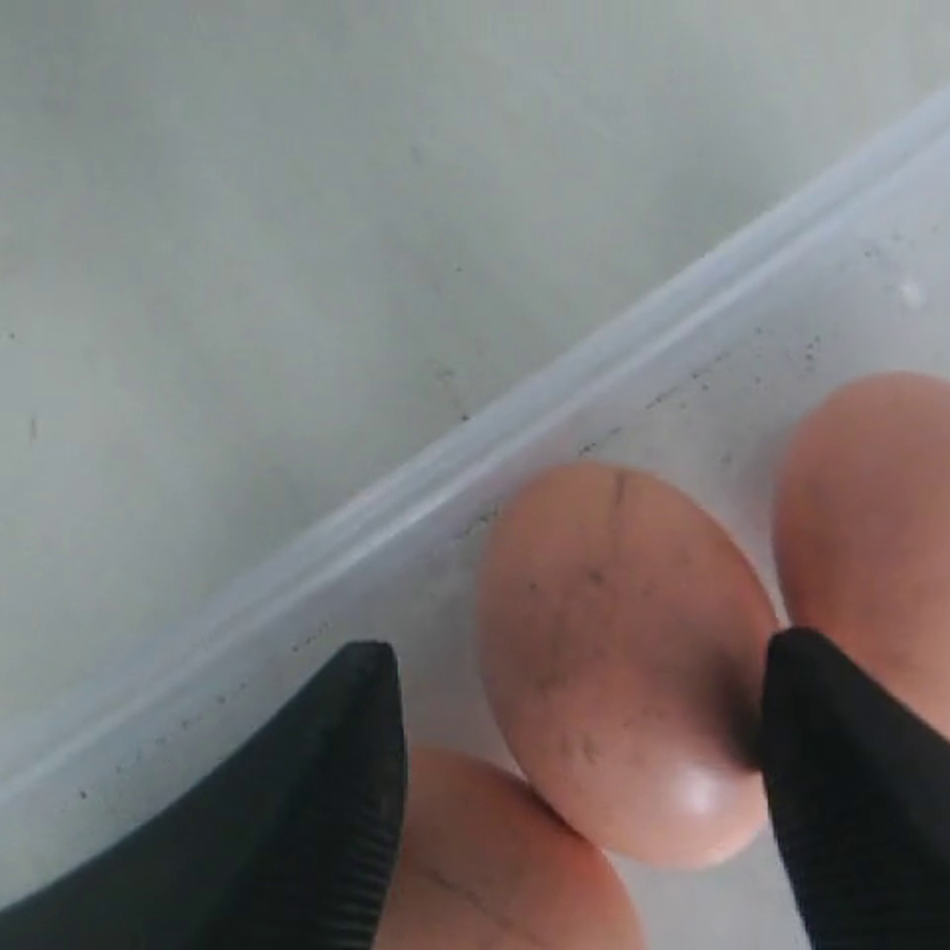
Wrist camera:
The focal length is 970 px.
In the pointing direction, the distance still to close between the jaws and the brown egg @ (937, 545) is 1.7 cm.
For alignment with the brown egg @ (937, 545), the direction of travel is right.
